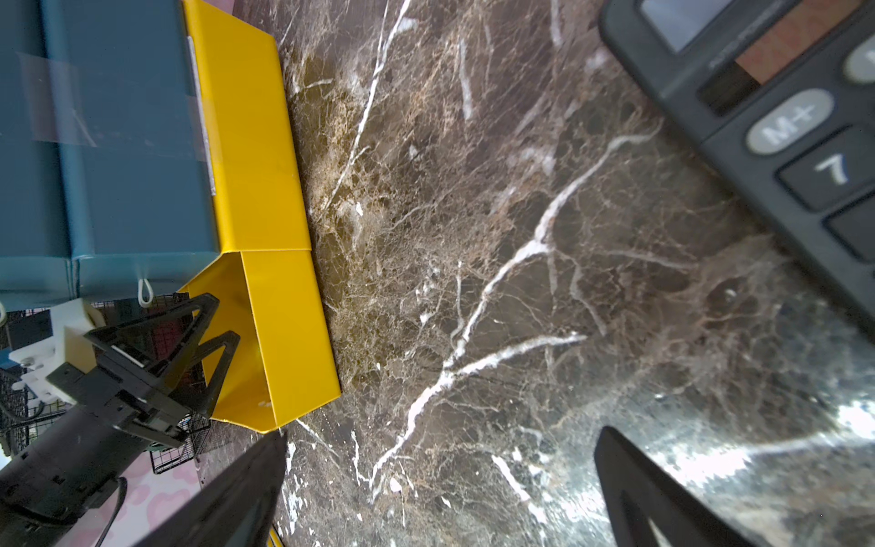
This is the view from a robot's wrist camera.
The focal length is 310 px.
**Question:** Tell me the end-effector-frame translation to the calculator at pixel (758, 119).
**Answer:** right 9.4 cm, up 8.6 cm, forward 3.7 cm

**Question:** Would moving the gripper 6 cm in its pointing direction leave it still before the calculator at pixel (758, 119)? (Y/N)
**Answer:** N

